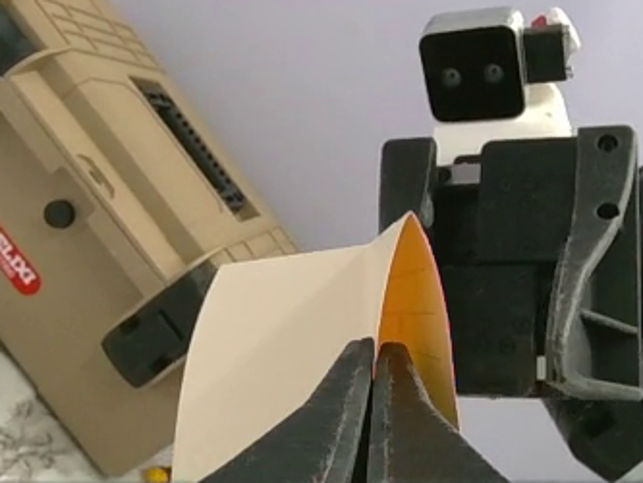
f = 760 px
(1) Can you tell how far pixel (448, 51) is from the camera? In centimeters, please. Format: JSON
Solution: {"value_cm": 31.1}
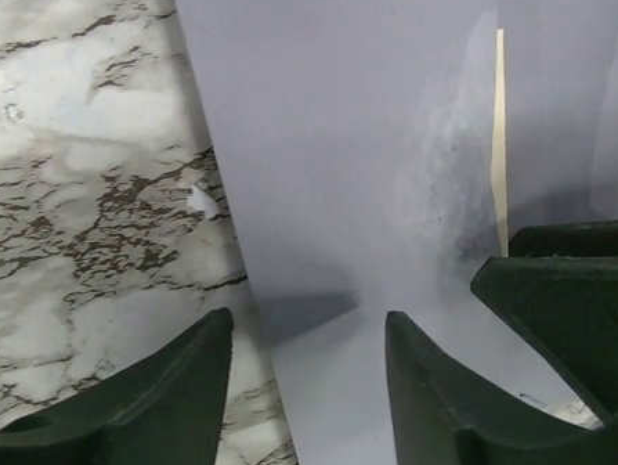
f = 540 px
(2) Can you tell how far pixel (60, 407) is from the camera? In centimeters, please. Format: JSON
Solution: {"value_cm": 8.3}
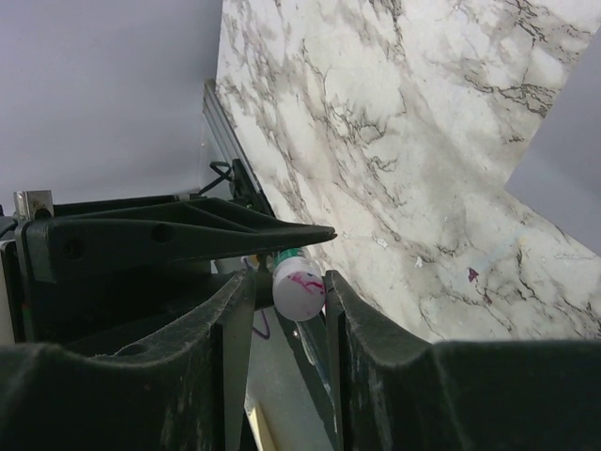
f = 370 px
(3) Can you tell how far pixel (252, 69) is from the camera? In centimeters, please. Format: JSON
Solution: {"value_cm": 48.1}
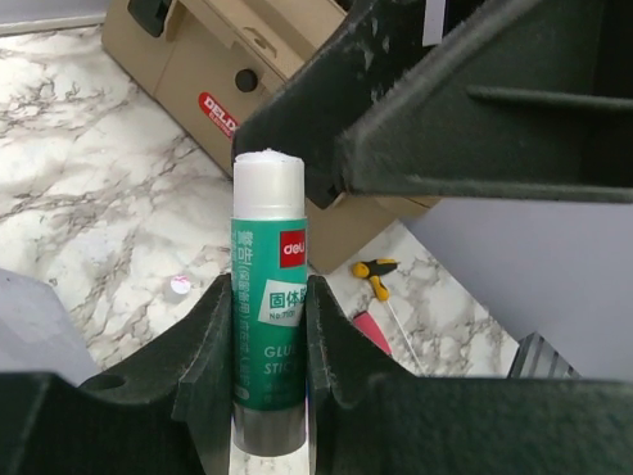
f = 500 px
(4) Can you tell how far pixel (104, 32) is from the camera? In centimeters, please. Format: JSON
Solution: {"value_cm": 59.9}
